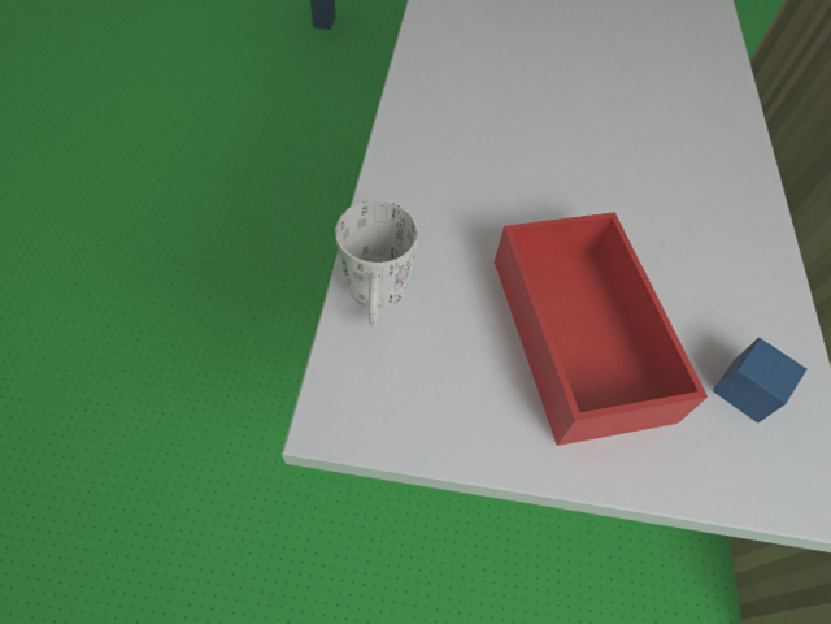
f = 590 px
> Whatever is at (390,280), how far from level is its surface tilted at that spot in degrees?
86
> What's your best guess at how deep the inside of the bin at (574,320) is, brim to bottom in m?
0.055
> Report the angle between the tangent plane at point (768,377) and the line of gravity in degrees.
90
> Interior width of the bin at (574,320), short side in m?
0.112
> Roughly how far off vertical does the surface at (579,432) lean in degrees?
0
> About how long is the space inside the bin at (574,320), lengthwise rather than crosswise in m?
0.205
